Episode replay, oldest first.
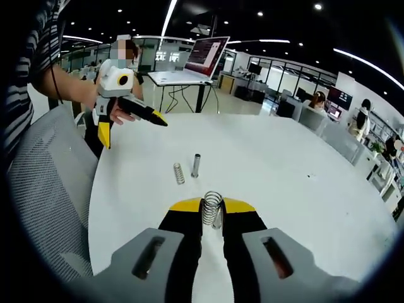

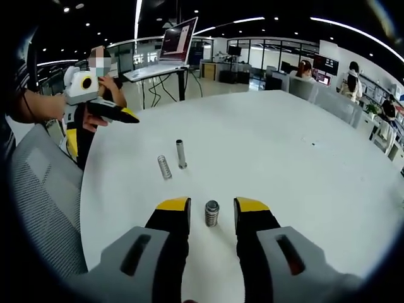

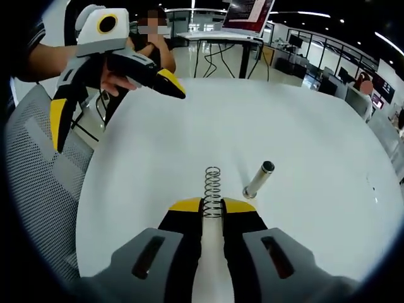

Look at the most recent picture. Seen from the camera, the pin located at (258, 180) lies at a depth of 11.5 centimeters.
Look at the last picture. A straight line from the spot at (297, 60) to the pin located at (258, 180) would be 508.0 centimeters long.
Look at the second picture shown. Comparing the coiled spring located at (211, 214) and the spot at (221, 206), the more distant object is the spot at (221, 206).
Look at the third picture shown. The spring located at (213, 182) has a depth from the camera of 15.4 centimeters.
